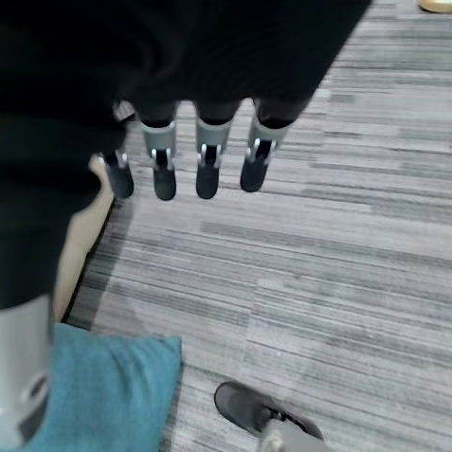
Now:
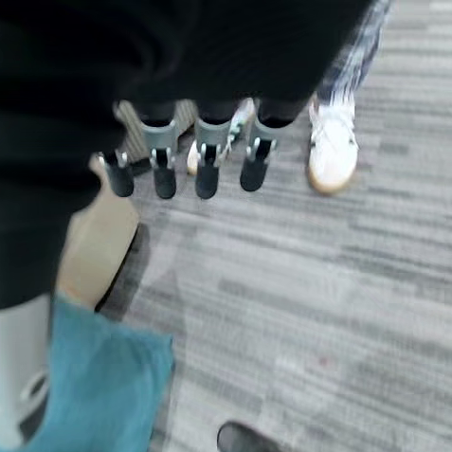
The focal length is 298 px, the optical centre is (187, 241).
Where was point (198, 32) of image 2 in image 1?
on the gripper
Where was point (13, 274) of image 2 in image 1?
on the gripper
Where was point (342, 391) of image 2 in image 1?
[316, 298]
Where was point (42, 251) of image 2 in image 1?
on the gripper
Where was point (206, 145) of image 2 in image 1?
on the gripper
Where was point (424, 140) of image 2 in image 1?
[367, 90]
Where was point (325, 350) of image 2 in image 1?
[298, 267]
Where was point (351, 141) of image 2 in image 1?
hidden
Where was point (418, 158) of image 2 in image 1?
[364, 104]
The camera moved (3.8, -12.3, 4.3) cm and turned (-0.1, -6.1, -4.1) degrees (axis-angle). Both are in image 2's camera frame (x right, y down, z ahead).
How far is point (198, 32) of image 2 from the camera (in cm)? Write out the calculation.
Match in image 1: it moves with the camera, so can't triangulate
Depth ≈ 6.2 cm
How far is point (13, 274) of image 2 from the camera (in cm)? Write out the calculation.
Match in image 1: it moves with the camera, so can't triangulate
Depth ≈ 6.1 cm
